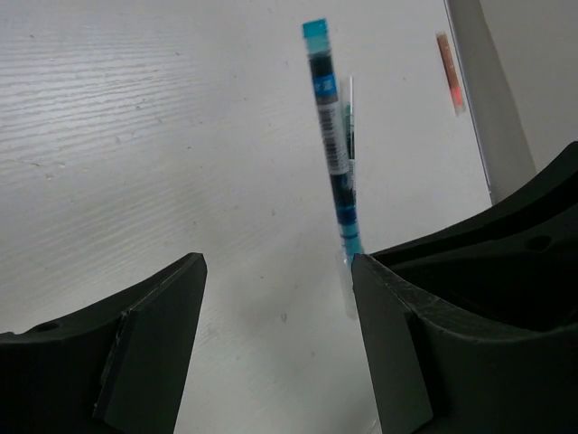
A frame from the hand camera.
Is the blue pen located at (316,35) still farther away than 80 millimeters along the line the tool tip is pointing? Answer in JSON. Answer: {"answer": false}
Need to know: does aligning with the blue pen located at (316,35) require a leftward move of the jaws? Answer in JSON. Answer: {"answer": false}
